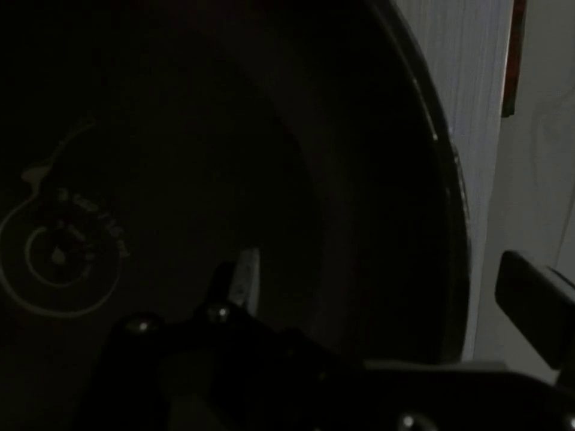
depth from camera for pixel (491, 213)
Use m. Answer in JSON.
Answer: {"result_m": 0.365}
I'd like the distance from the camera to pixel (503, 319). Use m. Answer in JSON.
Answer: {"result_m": 0.382}
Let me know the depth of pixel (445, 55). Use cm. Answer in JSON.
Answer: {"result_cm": 17.3}
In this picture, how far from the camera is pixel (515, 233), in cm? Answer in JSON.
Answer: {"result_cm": 36.7}
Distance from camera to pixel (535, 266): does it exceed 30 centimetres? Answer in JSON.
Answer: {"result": false}
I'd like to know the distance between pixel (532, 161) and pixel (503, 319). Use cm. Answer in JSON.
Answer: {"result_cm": 13.8}
